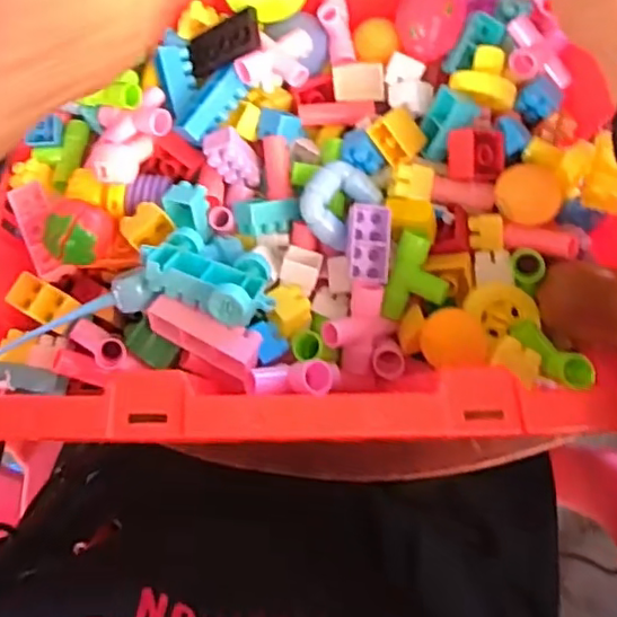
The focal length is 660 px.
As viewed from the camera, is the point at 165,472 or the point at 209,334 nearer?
the point at 209,334

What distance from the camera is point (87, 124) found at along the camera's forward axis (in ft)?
1.57

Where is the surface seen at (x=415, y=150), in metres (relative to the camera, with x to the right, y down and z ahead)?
(0.072, -0.108, 0.441)

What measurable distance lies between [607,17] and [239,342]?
0.28 meters

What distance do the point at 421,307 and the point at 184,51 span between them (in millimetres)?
251

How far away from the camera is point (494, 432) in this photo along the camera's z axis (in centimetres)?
32.7

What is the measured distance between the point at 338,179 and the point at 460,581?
26.3 cm

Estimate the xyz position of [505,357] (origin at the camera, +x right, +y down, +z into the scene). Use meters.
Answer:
(0.108, 0.022, 0.398)

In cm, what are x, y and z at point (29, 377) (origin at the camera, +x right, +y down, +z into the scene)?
(-18.4, 4.3, 43.9)

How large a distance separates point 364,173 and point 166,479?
0.791 ft

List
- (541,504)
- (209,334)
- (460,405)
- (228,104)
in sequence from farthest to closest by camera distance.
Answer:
1. (541,504)
2. (228,104)
3. (209,334)
4. (460,405)

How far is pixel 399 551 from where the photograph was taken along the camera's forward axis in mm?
440

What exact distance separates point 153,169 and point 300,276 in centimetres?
13.5

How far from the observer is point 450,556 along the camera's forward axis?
0.48 metres

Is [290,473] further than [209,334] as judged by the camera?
Yes

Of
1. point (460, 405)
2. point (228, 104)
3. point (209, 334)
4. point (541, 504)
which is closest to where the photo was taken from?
point (460, 405)

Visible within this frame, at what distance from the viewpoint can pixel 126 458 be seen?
46.4 cm

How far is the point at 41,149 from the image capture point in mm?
471

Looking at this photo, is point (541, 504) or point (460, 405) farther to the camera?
point (541, 504)

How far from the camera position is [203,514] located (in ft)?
1.49

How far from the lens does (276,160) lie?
454 millimetres

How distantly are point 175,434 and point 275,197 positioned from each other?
195mm

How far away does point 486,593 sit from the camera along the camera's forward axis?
483 mm
